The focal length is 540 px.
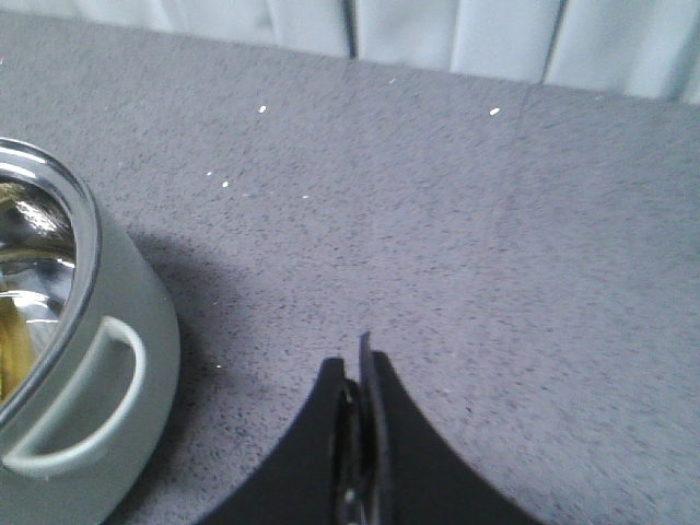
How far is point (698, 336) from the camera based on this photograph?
0.354 m

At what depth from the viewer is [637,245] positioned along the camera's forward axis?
0.402 m

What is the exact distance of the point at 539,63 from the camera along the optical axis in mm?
512

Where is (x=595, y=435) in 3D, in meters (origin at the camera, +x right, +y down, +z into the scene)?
(0.147, 0.110, 0.320)

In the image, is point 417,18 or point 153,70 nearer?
point 417,18

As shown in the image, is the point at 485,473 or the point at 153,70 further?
the point at 153,70

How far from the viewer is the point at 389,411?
3.45 inches

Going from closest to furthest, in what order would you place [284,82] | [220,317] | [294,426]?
[294,426] < [220,317] < [284,82]

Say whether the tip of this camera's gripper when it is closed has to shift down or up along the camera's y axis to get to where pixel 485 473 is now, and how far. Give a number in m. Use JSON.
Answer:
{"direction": "down", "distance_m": 0.097}

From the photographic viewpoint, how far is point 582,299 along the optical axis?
1.238ft

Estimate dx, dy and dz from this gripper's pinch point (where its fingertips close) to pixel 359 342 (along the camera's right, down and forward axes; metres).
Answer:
(0.006, 0.031, 0.245)

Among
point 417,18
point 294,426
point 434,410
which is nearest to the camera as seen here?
point 294,426

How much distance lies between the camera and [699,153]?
17.82 inches

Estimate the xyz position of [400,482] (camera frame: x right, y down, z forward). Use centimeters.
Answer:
(0.7, 3.0, 6.9)

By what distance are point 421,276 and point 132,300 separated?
206 mm

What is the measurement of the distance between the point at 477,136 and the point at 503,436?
0.270 meters

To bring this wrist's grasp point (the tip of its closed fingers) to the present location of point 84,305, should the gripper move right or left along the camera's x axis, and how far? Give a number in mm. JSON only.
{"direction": "left", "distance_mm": 118}

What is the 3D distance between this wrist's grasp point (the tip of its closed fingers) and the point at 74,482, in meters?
0.203

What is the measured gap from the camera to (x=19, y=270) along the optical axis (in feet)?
1.203

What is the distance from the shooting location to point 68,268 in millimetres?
364

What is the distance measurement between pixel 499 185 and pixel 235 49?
33.8 centimetres

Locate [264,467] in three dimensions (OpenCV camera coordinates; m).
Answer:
(-0.011, 0.030, 0.074)

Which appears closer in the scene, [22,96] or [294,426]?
[294,426]

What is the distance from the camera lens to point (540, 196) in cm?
43.8

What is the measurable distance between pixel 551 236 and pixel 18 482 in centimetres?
36.4

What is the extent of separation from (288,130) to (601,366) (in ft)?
1.092

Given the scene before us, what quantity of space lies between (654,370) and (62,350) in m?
0.334
